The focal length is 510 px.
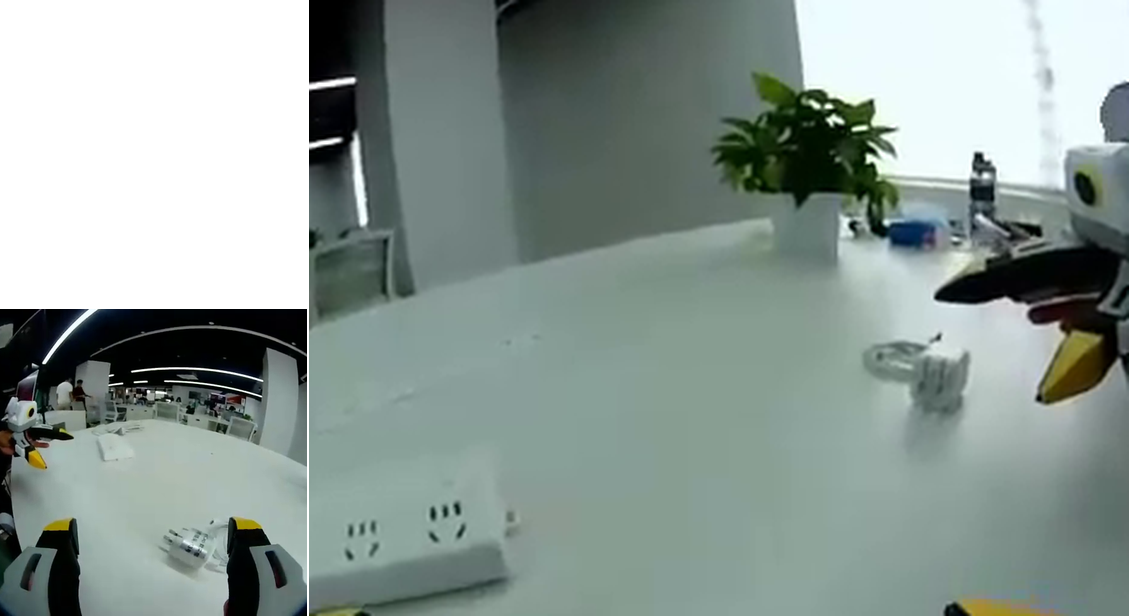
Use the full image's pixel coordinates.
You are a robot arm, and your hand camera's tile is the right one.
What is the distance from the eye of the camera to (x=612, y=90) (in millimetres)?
3149

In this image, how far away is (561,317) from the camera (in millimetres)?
635

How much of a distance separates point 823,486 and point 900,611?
0.316ft

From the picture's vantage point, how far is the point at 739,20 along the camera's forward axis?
99.67 inches

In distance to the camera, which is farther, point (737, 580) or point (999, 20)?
point (999, 20)

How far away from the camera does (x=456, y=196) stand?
285.7cm

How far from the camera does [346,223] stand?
447.8 centimetres

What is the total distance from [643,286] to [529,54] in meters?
3.663

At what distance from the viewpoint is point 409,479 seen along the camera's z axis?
22.1 cm

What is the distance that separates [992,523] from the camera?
0.719 feet

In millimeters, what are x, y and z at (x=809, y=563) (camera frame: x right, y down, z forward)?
(43, 112, 205)

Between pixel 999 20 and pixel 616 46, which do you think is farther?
pixel 616 46

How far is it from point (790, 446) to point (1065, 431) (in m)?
0.209

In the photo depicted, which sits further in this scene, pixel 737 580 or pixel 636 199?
pixel 636 199

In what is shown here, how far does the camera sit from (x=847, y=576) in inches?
7.68

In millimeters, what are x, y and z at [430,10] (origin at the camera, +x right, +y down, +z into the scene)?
(-1685, -1959, 2435)

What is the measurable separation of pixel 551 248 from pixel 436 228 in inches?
45.23

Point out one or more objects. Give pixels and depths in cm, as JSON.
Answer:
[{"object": "power strip", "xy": [341, 539], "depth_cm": 17.0}, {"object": "tabletop", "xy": [674, 472], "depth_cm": 28.3}]
